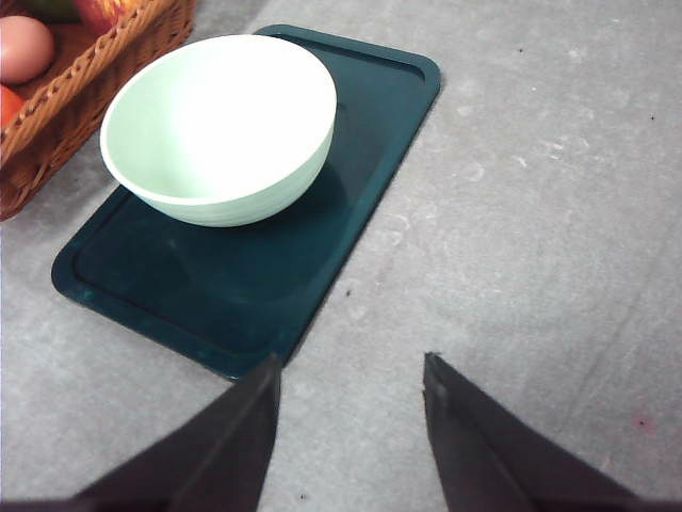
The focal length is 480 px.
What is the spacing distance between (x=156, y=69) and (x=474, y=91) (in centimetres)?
21.6

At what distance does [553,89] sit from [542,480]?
337mm

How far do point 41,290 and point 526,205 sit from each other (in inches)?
11.89

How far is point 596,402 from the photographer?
0.779 feet

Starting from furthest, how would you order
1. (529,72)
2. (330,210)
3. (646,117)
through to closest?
(529,72) → (646,117) → (330,210)

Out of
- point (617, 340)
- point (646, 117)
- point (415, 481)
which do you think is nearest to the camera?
point (415, 481)

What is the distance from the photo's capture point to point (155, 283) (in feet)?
0.942

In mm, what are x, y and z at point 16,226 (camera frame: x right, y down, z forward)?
(-222, -19, 321)

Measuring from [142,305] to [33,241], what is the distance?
0.325ft

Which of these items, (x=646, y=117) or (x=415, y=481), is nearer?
(x=415, y=481)

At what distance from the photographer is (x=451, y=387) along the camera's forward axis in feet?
0.341

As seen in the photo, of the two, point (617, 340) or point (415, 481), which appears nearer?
point (415, 481)

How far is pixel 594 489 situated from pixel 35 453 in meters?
0.272

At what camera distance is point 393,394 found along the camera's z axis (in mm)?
247

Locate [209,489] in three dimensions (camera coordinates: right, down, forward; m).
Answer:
(-0.022, 0.037, 0.076)

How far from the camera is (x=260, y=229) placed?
30.1cm

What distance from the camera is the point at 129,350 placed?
10.65 inches

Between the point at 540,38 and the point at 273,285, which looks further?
the point at 540,38

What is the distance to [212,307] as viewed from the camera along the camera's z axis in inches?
10.84

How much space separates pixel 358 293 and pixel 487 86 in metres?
0.190

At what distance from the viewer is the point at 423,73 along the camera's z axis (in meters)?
0.356

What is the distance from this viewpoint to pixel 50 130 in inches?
12.16

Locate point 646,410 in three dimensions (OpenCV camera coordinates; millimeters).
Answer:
(143, 75, 234)
